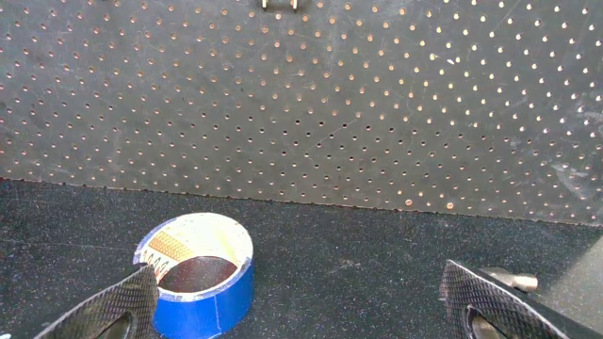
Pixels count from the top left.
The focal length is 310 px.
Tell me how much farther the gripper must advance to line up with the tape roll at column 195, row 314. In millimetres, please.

Approx. 65 millimetres.

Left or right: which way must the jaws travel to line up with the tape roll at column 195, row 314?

Left.

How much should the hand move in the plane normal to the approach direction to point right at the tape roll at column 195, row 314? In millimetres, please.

Left: 73 millimetres, down: 112 millimetres.

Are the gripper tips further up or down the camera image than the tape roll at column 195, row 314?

Up.

